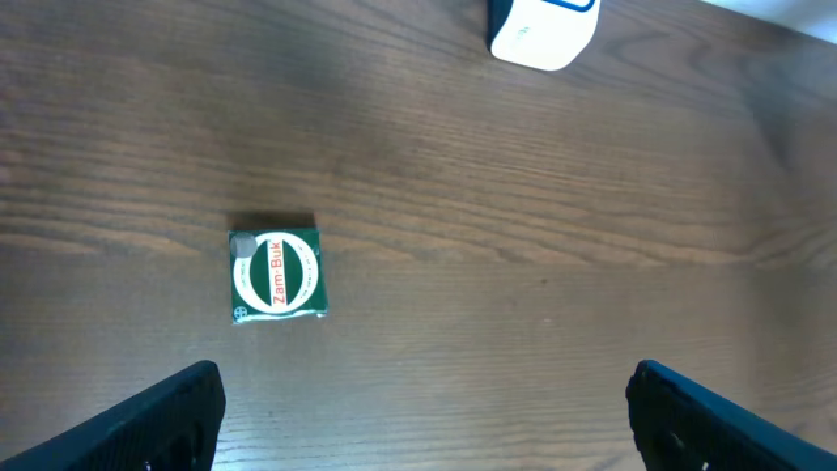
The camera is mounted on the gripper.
0.04 m wide hole, the small green box near (x=277, y=276) pass or not
Return a boolean.
Answer: false
i need the depth for the small green box near (x=277, y=276)
Answer: 0.293 m
